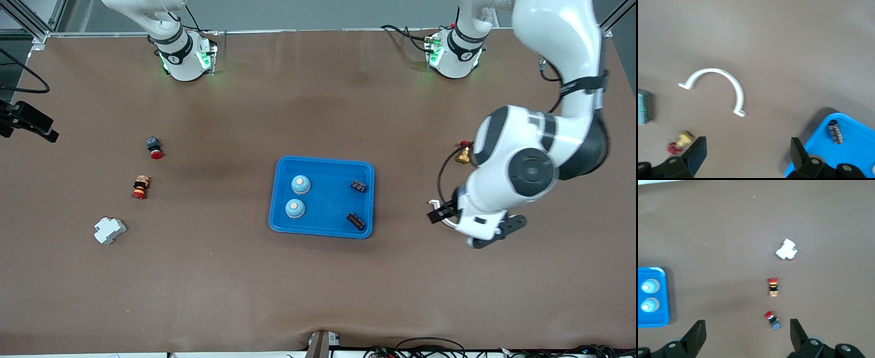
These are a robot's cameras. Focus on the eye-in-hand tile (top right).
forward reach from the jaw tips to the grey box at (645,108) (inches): 10.1
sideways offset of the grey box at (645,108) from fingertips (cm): left: 32.4
